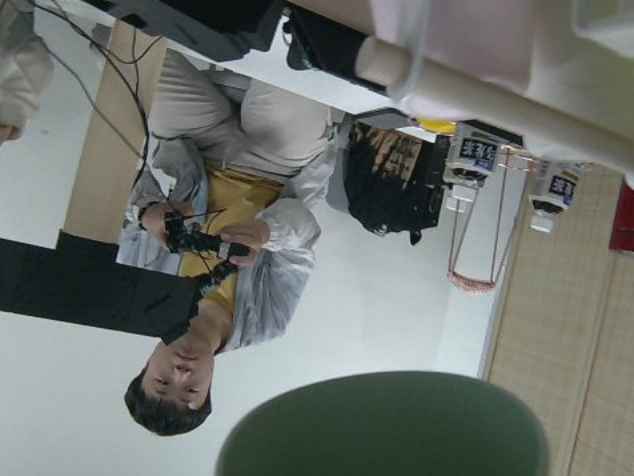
How far off is pixel 19,287 from pixel 153,314, in centimeters? Digits only.
Answer:
22.6
How far off is pixel 261,119 from pixel 441,62, in centimeters? Digits only.
Answer:
134.9
How far off is pixel 269,422 from pixel 199,331, in centimeters? Digits only.
Answer:
145.9
Which is at a greater distance from the camera, pixel 19,287 or pixel 243,20?
Answer:
pixel 19,287
what is distance of pixel 269,422 to the camera
Answer in centimeters. Digits only.
Answer:
16.2
Tell me how far into the scene pixel 441,62 sits, measured from the camera. Answer in centimeters. Digits only.
Answer:
22.5
What depth does the camera see pixel 153,314 at, in centimeters? Digits only.
Answer:
115.2
